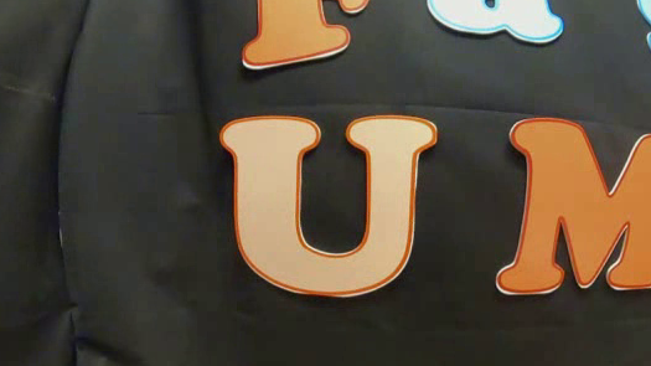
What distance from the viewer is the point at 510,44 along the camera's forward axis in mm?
529

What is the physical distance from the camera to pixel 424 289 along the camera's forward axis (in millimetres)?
534

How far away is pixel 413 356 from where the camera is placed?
0.529 meters

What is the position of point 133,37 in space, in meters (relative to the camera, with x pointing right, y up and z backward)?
(-0.332, 0.293, -0.590)

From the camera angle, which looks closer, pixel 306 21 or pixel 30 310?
pixel 30 310

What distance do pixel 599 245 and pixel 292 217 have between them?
18.65 inches

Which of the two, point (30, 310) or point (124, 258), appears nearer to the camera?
point (30, 310)

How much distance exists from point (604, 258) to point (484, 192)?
9.35 inches

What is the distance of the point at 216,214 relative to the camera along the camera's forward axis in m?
0.600

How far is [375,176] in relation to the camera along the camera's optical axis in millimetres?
547

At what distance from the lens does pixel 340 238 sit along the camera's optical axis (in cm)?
55.5

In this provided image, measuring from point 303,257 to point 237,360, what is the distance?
8.79 inches

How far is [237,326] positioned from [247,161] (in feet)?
0.944

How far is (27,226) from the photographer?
0.445m

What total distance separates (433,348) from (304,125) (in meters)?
0.419

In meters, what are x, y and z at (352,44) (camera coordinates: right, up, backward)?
(0.037, 0.238, -0.563)

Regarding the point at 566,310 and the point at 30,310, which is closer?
the point at 30,310

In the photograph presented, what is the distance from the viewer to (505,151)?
0.525 meters

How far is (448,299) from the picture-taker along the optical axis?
528mm

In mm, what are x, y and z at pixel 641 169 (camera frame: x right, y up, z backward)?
(503, 44, -491)

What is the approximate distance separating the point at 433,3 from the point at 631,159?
41.8cm
